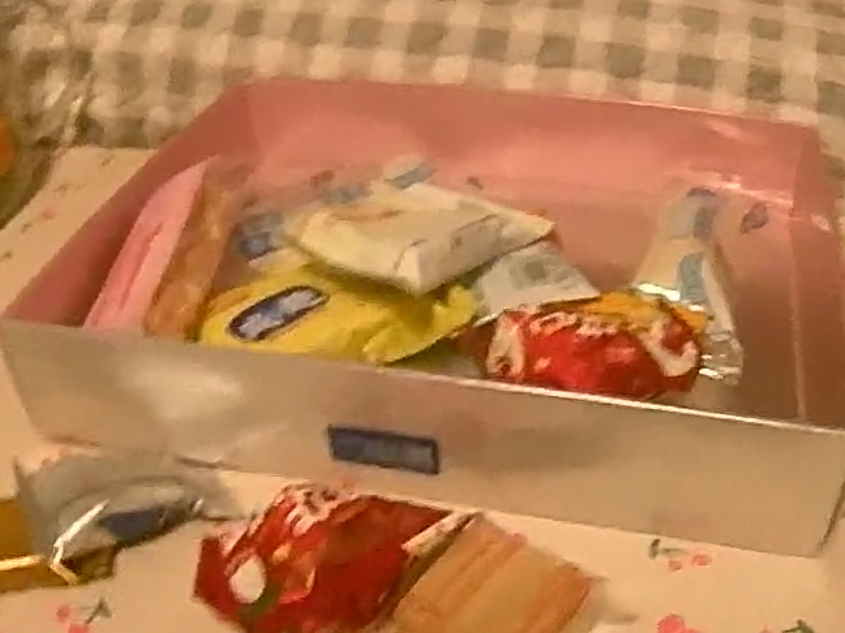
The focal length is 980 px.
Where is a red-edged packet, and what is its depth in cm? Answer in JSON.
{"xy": [318, 571], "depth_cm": 21.8}
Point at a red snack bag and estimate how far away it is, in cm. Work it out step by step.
Location: (608, 347)
Edges: (492, 329), (699, 354)
Apparent size = √((699 − 492)² + (354 − 329)²) = 209 px
Physical size ≈ 5.6 cm
Distance = focal length × physical size ÷ apparent size = 980 × 5.6 ÷ 209 = 26.3 cm
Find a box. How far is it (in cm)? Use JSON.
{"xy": [753, 476], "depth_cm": 24.3}
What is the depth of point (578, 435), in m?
0.25
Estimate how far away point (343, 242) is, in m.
0.30
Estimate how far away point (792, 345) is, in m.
0.33
